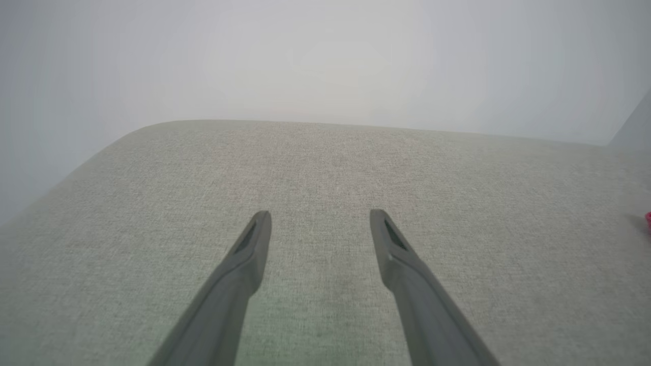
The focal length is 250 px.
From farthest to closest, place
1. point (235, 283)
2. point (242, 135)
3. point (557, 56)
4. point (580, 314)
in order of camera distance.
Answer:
1. point (557, 56)
2. point (242, 135)
3. point (580, 314)
4. point (235, 283)

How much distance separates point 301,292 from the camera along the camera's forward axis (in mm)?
154

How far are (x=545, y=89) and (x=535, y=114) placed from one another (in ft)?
0.178

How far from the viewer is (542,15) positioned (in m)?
0.429

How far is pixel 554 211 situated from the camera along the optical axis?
0.198 m

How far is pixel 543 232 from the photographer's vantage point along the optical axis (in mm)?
181

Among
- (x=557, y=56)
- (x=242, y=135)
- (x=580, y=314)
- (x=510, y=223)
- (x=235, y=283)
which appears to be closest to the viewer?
(x=235, y=283)

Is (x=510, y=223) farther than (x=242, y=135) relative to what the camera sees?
No

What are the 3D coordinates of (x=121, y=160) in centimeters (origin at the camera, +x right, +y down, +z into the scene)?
(-22.8, -1.5, 27.7)

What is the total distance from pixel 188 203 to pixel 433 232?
0.203 meters

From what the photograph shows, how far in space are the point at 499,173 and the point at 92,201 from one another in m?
0.385

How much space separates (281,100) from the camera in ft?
1.716

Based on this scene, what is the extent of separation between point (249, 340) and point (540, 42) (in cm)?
65.6

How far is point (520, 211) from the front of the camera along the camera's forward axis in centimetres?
19.6

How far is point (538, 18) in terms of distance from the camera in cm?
43.2

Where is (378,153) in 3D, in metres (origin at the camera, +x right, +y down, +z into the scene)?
(0.061, -0.022, 0.270)

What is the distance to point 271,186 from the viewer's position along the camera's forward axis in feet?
0.763

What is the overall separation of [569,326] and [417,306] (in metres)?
0.142

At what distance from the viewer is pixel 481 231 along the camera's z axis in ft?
0.592

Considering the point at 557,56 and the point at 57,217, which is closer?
the point at 57,217

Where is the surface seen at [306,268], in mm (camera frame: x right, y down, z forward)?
(-11, 64, 166)

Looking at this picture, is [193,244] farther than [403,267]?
Yes

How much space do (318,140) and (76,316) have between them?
0.248 m
